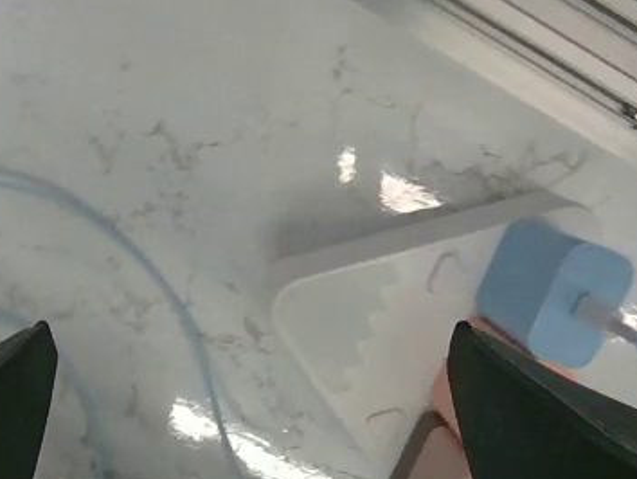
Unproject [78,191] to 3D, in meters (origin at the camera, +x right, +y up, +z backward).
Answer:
(-0.107, 0.021, -0.306)

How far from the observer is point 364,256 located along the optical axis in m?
0.28

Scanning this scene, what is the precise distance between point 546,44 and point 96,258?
0.701ft

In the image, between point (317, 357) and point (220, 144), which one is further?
point (220, 144)

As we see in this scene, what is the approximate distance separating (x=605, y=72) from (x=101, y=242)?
0.746 feet

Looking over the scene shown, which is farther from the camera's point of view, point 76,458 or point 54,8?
point 76,458

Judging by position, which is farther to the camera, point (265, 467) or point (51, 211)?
point (265, 467)

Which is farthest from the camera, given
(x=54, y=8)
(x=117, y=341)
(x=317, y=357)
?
(x=117, y=341)

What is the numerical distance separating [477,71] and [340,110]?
60 millimetres

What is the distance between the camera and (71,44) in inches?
11.66

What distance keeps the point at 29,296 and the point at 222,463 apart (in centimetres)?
11.9

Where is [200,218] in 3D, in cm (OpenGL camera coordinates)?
(-5.2, 0.9, -30.9)

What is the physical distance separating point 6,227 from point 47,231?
0.063ft

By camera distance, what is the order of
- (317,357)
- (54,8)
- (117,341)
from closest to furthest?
(317,357) → (54,8) → (117,341)

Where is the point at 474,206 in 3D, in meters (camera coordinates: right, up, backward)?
(0.067, 0.014, -0.312)

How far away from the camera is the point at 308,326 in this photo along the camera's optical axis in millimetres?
269

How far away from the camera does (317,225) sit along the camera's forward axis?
1.021 feet

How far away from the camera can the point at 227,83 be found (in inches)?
11.85

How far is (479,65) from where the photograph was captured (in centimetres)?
30.3

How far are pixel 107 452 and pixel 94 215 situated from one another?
0.372 feet

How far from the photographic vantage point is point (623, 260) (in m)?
0.24

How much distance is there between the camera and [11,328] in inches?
12.39

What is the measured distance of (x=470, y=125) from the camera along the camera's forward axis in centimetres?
30.7
